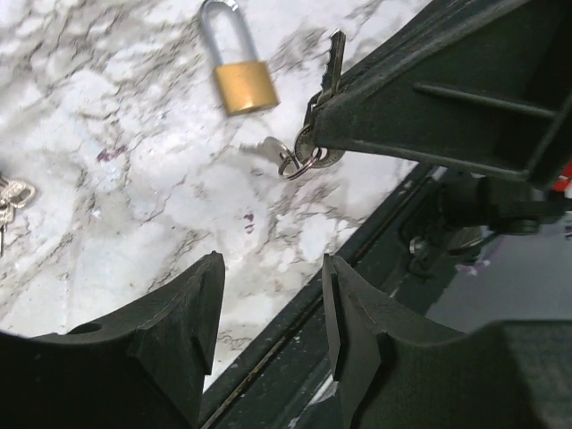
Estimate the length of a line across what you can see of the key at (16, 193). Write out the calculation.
Physical size ≈ 2.1 cm
Endpoints: (14, 208), (19, 179)
Apparent size = √((19 - 14)² + (208 - 179)²) = 29 px
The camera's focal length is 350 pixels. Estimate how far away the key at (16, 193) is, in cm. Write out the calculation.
Distance = focal length · physical size / apparent size = 350 · 2.1 / 29 = 25.3 cm
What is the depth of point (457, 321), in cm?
47.8
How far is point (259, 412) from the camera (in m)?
0.33
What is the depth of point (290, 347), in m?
0.35
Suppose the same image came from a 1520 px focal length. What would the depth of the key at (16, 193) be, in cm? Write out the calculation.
Distance = focal length · physical size / apparent size = 1520 · 2.1 / 29 = 110.1 cm
